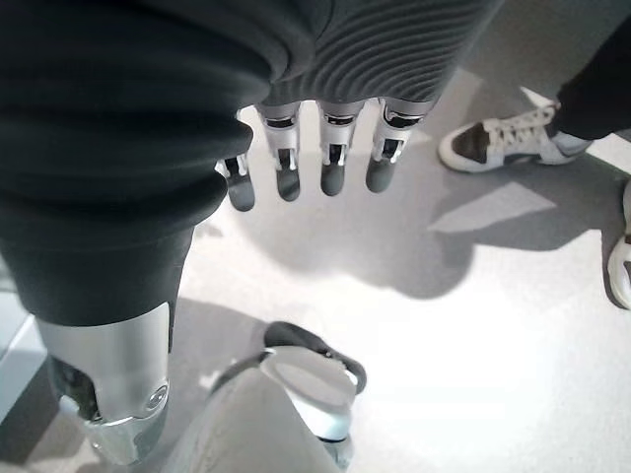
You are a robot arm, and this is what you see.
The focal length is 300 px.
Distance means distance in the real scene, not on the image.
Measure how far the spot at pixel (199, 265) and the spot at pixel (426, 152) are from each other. Around 483 millimetres
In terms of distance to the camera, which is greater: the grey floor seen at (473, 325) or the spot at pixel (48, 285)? The grey floor seen at (473, 325)
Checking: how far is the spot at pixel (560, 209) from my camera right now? Around 535 millimetres
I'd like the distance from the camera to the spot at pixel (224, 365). Around 544 millimetres
